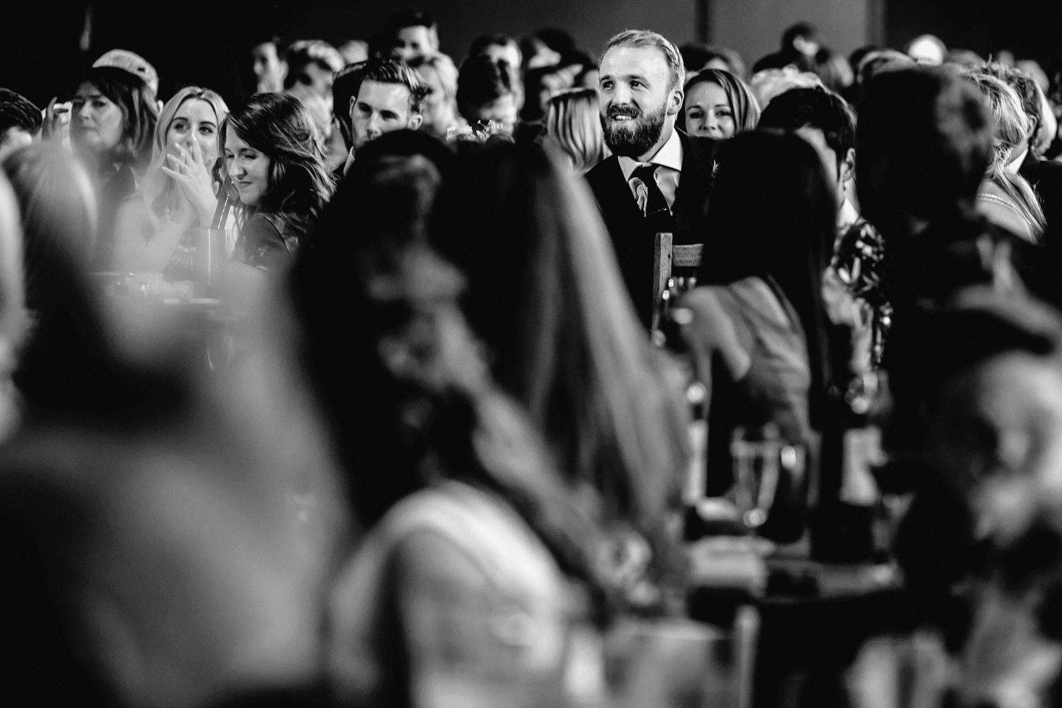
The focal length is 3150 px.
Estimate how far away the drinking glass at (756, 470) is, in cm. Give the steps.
Edge pixels: (767, 424), (754, 529)
True span ≈ 18.1 cm
Span in the image = √((767 − 754)² + (529 − 424)²) = 106 px
Depth = focal length × true span / span in the image = 3150 × 18.1 / 106 = 537.9 cm
